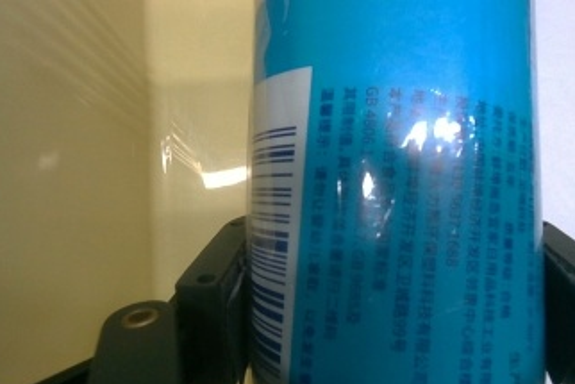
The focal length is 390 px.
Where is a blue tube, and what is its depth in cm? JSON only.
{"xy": [395, 231], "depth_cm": 6.0}
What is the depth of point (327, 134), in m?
0.06
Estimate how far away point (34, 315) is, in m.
0.15
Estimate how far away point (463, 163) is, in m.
0.06
